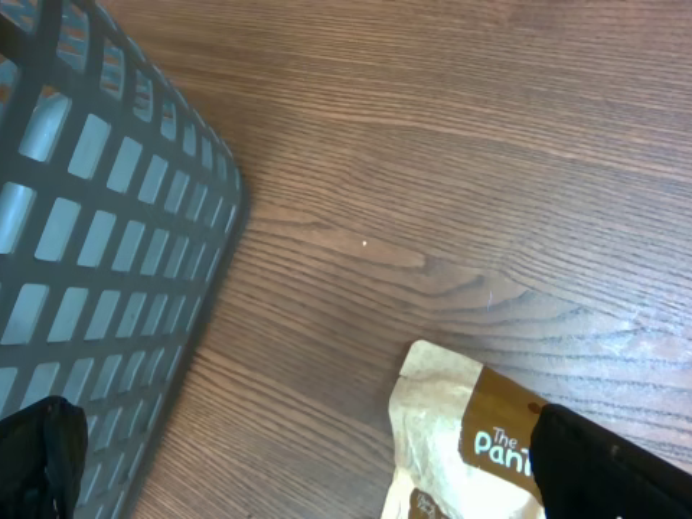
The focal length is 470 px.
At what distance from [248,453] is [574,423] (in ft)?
0.983

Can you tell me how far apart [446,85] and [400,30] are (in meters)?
0.060

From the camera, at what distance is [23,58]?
0.140 m

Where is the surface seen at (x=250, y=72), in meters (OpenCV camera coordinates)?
(-0.081, -0.158, 0.390)

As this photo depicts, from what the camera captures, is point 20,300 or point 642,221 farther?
point 642,221

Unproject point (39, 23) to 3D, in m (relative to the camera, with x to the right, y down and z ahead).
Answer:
(-0.101, -0.078, 0.144)

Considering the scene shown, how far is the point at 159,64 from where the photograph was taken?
1.367 feet

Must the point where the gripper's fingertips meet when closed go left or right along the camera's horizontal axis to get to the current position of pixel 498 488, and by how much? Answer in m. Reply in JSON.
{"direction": "right", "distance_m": 0.090}

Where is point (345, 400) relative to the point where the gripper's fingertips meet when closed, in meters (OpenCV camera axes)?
(0.009, 0.064, 0.233)

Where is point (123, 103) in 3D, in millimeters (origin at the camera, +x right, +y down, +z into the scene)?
(-95, -66, 191)

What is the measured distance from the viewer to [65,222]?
18.0 centimetres

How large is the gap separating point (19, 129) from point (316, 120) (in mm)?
245

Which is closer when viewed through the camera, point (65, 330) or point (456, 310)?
point (65, 330)

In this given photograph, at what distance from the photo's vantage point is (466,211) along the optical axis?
327 mm

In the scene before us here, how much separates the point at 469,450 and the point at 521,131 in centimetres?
20.7

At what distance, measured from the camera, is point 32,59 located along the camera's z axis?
143 millimetres

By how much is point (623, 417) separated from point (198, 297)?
277 mm

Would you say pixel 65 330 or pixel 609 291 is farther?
pixel 609 291

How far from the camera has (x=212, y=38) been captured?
0.405 meters

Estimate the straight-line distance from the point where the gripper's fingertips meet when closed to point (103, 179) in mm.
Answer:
152

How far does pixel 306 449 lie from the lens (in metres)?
0.330

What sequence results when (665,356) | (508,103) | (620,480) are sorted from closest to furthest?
(620,480) → (665,356) → (508,103)

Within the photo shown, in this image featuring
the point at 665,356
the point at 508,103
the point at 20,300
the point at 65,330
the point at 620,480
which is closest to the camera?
the point at 620,480

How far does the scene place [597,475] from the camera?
0.258 feet

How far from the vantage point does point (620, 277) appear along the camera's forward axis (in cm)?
29.8

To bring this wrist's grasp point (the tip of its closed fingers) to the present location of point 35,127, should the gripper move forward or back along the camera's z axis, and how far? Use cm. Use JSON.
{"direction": "forward", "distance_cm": 5.7}

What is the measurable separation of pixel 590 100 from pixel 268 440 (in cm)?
32.0
